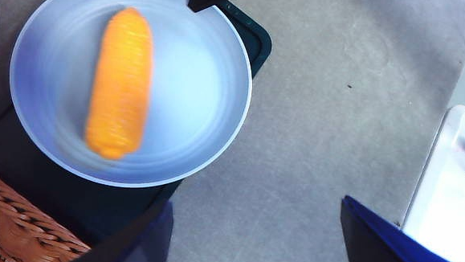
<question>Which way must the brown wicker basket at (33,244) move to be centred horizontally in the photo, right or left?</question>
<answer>Right.</answer>
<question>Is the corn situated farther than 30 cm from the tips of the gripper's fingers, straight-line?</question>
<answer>No.</answer>
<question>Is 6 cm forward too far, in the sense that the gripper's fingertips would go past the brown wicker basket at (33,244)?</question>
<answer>No.</answer>
